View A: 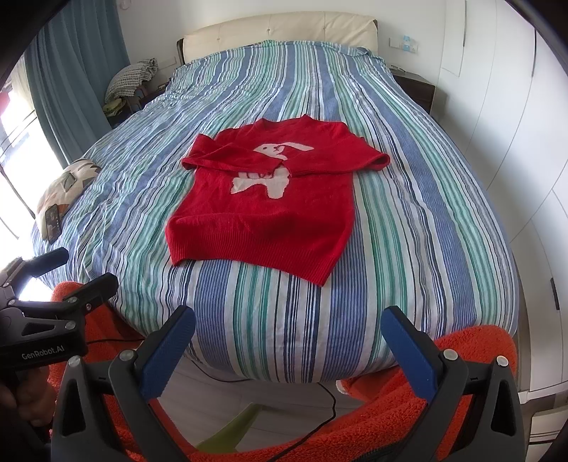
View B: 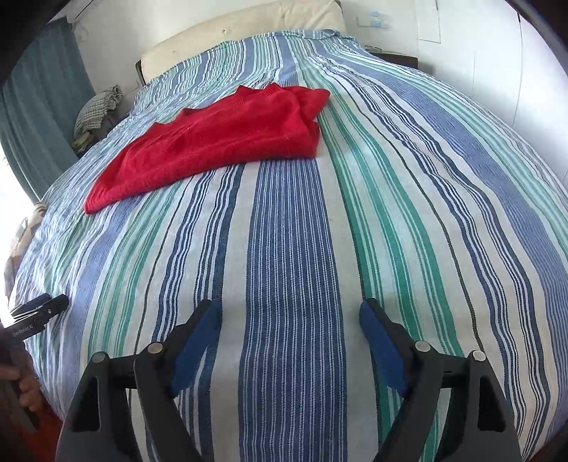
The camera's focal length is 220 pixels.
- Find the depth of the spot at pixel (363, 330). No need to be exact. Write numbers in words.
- Ten centimetres
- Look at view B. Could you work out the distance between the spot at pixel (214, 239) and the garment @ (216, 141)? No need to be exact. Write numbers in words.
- Fifteen centimetres
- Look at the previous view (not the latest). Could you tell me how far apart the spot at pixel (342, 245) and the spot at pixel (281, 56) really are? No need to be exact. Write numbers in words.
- One hundred fifty-two centimetres
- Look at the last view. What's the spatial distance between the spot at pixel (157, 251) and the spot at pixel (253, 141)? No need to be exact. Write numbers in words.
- Fifteen centimetres
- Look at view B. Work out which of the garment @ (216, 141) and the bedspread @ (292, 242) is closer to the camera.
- The bedspread
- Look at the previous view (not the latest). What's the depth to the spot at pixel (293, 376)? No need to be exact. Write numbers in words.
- Thirty-two centimetres
